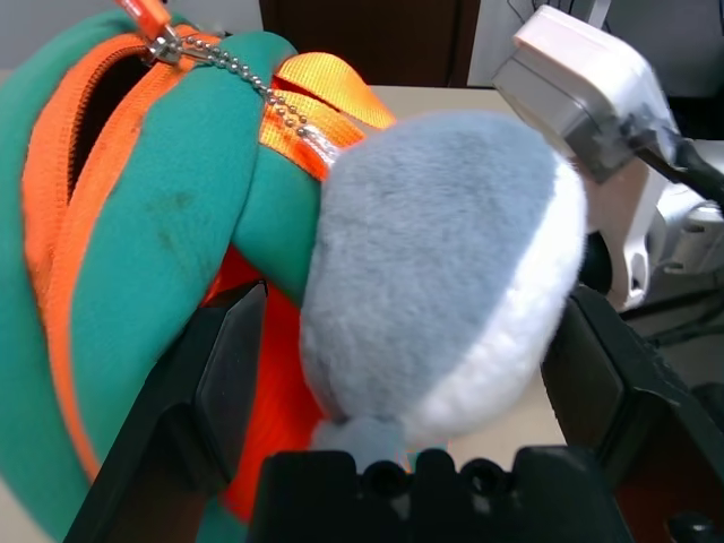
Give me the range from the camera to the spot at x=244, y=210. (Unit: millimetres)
Roughly 117mm
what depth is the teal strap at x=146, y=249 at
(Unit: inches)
Roughly 3.9in
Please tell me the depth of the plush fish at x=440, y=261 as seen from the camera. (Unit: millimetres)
Roughly 92mm
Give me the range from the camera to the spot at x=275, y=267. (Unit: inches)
Roughly 4.8in
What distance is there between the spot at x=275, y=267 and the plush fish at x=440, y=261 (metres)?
Roughly 0.050m
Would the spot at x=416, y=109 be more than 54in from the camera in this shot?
No
